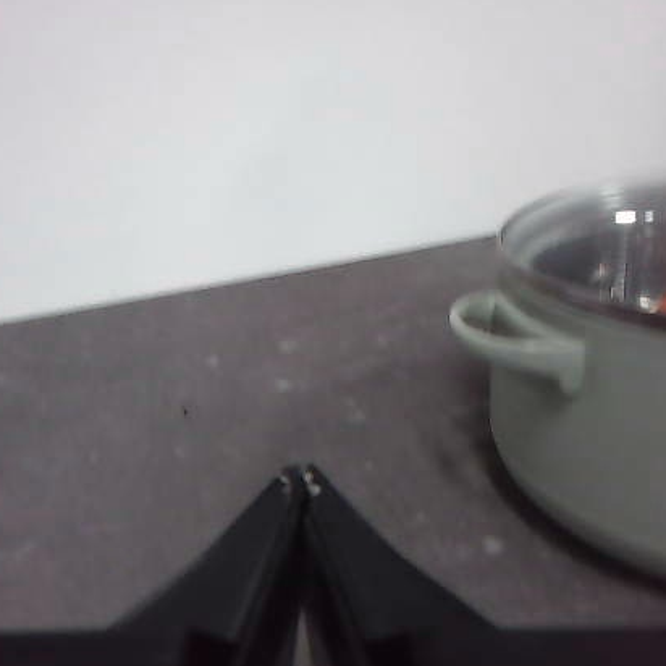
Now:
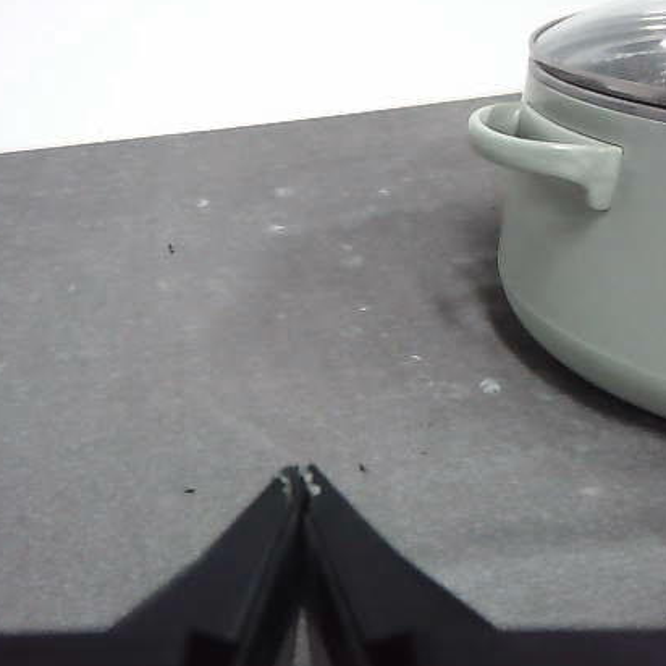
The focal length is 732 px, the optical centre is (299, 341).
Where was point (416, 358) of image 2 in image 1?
[420, 517]
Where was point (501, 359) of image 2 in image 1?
[501, 516]
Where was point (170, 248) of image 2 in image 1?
[184, 410]
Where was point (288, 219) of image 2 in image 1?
[293, 374]
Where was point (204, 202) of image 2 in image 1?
[214, 361]
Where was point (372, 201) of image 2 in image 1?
[370, 352]
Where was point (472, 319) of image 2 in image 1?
[471, 473]
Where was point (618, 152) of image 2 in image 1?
[581, 350]
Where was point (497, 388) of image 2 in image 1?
[499, 547]
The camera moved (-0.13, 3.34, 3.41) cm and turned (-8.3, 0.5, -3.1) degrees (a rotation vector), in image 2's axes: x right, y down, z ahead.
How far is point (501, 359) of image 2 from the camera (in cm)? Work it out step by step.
Match in image 1: (501, 516)
Lens distortion: small
Without the rotation = (501, 516) rotated by (8.3, -0.5, 3.1) degrees = (483, 417)
Parallax in y = 417 - 359 = 58 px
Pixels from centre = 417 - 341 = 76 px
Depth = (focal length × move down - pixels from centre × move ahead) / parallax = (732 × 3.34 - 76 × 3.41) / 58 = (2444.88 - 259.16) / 58 = 2185.72 / 58 = 37.7 cm
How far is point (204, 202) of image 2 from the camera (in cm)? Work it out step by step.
Match in image 1: (214, 361)
Lens distortion: small
Without the rotation = (214, 361) rotated by (8.3, -0.5, 3.1) degrees = (209, 250)
Parallax in y = 250 - 202 = 48 px
Pixels from centre = 250 - 341 = -91 px
Depth = (focal length × move down - pixels from centre × move ahead) / parallax = (732 × 3.34 - (-91) × 3.41) / 48 = (2444.88 - (-310.31)) / 48 = 2755.19 / 48 = 57.4 cm
